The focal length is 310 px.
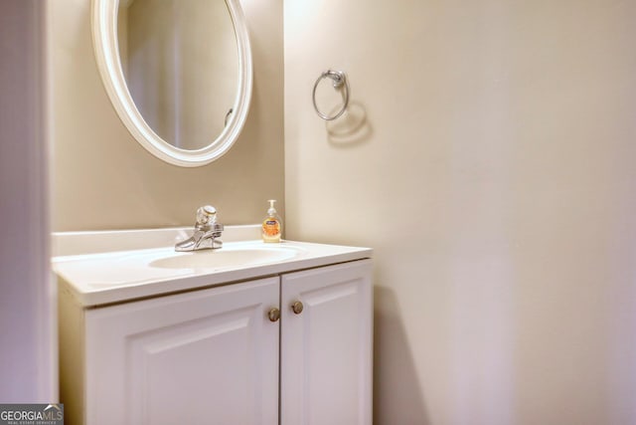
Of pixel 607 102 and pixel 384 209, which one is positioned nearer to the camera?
pixel 607 102

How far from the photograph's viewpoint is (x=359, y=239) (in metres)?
1.12

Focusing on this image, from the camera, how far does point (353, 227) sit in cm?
113

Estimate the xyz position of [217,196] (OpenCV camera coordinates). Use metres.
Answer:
(-0.37, -0.06, 1.15)

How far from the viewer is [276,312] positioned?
2.36ft

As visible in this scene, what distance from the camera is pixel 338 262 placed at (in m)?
0.89

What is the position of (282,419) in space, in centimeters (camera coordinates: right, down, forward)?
(-8, 49, 73)

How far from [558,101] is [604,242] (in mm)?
339

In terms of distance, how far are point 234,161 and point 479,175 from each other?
33.6 inches

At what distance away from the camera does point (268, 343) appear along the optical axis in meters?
0.71

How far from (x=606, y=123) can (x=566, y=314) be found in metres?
0.44

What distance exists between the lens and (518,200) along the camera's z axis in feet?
2.60

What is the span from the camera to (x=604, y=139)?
0.68m

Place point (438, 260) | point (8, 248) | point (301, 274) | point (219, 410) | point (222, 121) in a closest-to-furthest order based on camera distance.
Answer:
point (8, 248) → point (219, 410) → point (301, 274) → point (438, 260) → point (222, 121)

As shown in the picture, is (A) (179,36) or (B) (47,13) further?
(A) (179,36)

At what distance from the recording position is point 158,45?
1.02 metres

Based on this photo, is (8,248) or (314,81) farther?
(314,81)

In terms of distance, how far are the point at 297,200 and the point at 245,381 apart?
30.8 inches

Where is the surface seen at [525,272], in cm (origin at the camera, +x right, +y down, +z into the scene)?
(53, 15, 79)

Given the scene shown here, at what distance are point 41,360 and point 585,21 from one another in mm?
1090

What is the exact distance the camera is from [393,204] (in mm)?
1025

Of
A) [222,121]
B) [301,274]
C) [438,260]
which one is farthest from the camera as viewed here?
[222,121]

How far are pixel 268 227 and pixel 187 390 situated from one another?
2.16ft
